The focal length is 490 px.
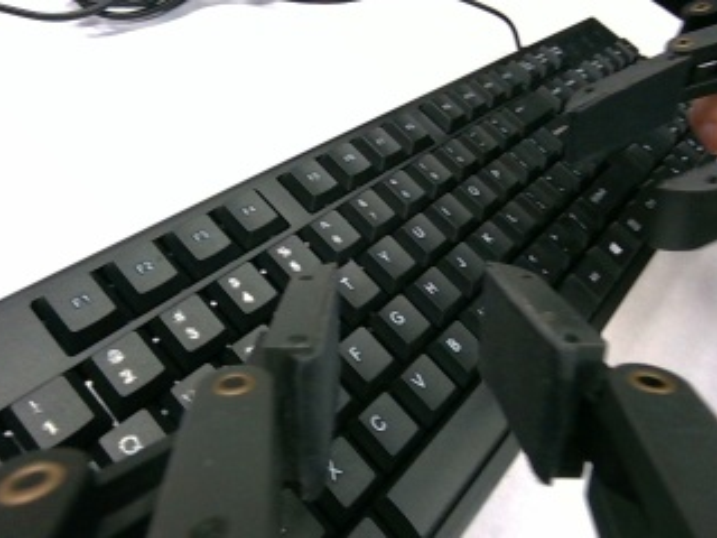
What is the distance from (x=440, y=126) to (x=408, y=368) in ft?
0.40

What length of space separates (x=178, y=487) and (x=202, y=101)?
0.20 m

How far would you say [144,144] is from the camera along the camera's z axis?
194 mm

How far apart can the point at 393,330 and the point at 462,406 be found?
32 millimetres

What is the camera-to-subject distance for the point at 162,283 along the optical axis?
13.9cm

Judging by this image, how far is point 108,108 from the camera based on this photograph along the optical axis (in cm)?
19.9

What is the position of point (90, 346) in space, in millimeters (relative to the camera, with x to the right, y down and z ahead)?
(-70, 20, 129)

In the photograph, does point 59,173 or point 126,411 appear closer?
point 126,411

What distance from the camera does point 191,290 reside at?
14.4cm

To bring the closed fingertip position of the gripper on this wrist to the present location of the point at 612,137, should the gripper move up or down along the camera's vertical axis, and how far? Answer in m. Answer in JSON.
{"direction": "up", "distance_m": 0.052}

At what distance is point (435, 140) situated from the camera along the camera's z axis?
21.6 cm

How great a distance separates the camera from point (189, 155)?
7.76 inches

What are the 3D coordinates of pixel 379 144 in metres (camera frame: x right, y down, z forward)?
(0.009, -0.050, 0.197)

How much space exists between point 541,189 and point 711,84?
72 millimetres

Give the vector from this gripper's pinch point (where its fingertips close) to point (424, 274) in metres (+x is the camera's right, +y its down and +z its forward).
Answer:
(0.010, -0.006, 0.056)

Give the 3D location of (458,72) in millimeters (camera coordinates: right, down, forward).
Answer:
(59, -116, 285)

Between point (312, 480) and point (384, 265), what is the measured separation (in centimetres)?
9.3

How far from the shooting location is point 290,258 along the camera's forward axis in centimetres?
15.6

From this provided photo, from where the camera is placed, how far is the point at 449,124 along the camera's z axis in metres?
0.22

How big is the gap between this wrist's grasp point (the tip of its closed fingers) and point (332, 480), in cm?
5.3

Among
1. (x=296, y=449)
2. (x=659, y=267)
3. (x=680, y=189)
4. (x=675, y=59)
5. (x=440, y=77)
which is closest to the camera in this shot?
(x=296, y=449)

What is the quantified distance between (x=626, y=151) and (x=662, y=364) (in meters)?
0.12

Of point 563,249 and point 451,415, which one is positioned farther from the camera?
point 563,249

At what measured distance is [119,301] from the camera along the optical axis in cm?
13.7

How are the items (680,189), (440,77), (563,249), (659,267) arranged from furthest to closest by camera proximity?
(440,77), (659,267), (563,249), (680,189)

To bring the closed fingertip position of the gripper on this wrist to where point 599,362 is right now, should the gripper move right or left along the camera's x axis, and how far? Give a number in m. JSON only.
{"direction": "right", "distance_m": 0.022}

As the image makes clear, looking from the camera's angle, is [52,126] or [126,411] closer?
[126,411]
